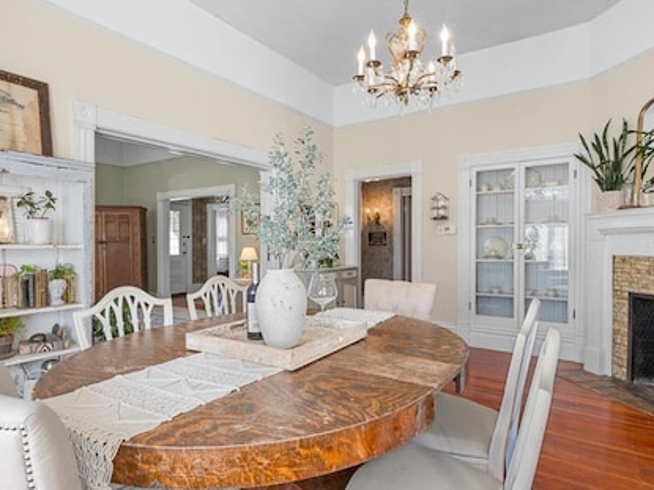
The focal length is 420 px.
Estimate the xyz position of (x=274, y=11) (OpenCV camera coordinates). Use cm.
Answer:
(-45, -206, 375)

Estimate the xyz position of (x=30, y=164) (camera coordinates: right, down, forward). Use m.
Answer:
(-1.64, -0.44, 2.41)

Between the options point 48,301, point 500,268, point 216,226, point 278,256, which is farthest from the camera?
point 216,226

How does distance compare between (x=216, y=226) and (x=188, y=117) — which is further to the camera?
(x=216, y=226)

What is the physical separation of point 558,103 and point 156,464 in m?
4.53

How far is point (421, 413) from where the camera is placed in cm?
111

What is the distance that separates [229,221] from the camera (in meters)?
7.65

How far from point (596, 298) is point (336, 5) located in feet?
11.3

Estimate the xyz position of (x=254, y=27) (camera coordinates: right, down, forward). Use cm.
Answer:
(-68, -205, 403)

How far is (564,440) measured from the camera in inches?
95.7

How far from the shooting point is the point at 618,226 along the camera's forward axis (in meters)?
3.38

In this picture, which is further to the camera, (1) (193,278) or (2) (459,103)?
(1) (193,278)

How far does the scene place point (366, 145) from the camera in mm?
5348

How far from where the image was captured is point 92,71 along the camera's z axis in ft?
9.86

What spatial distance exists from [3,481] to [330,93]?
17.5 ft

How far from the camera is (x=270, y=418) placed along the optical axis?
3.29 feet

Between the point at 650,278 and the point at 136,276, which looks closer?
the point at 650,278

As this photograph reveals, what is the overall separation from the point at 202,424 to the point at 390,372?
60 cm

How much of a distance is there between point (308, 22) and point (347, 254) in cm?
278

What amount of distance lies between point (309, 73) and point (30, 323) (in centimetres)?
381

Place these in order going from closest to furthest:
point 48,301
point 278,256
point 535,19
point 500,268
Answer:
1. point 278,256
2. point 48,301
3. point 535,19
4. point 500,268

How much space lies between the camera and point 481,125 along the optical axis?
14.8 feet

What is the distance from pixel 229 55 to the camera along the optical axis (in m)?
4.01
